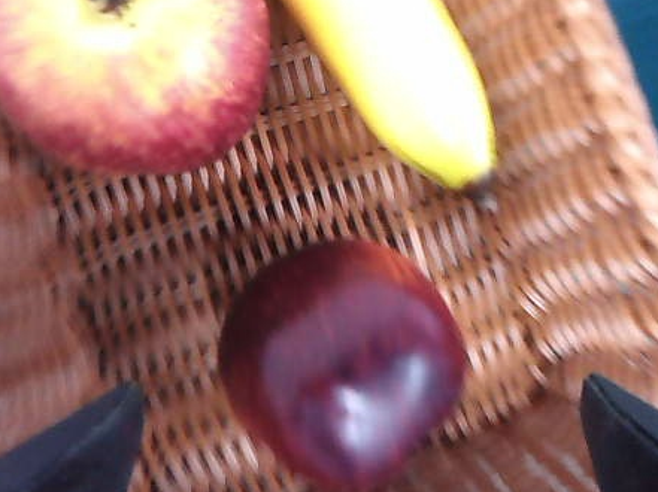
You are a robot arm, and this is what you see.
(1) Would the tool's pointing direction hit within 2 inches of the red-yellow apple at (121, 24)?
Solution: No
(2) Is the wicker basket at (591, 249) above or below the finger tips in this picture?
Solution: Above
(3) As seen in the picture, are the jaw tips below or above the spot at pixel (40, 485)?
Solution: Above
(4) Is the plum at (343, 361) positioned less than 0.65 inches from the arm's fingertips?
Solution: No
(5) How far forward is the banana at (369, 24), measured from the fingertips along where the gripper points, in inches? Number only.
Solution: 3.4
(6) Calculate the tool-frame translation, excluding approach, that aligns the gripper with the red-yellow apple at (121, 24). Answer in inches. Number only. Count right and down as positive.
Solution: [-2.1, -2.4]
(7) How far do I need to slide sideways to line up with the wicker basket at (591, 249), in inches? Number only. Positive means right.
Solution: 2.5
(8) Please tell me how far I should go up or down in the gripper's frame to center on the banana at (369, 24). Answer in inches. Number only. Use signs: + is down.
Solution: -2.4
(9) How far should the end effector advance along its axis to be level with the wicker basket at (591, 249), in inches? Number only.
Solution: 2.9
